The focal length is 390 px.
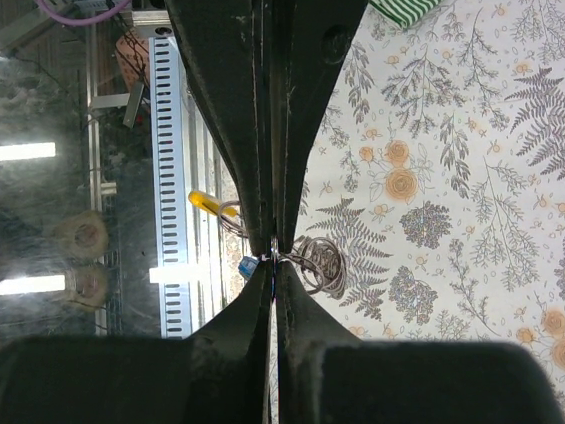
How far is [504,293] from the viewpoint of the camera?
481 mm

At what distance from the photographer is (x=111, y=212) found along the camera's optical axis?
1.669 feet

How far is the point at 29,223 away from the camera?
1.683 feet

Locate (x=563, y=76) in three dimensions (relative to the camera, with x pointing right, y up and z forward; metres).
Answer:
(0.353, 0.170, 0.493)

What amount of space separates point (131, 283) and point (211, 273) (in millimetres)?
106

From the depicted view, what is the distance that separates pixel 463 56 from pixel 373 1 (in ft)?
0.441

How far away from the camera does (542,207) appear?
1.591 feet

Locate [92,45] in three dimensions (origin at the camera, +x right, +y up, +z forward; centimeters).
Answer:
(-25.7, 22.5, 52.3)

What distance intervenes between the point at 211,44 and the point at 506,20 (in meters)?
0.547

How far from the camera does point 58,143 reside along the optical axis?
0.517m

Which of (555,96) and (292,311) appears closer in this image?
(292,311)

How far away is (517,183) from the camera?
0.488m

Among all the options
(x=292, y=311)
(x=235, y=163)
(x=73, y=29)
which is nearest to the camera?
(x=292, y=311)

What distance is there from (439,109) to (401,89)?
5.4cm

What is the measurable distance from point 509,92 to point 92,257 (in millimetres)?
576

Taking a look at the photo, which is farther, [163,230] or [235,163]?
[163,230]

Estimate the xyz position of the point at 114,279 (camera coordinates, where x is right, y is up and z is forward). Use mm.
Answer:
(-219, -88, 504)

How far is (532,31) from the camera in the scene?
497 mm

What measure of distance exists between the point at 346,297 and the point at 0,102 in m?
0.532

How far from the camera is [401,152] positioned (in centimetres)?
49.6

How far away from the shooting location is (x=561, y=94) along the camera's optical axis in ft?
1.612

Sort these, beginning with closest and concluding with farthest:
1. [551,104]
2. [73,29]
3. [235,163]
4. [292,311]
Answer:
[292,311] < [235,163] < [551,104] < [73,29]

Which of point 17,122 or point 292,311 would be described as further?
point 17,122
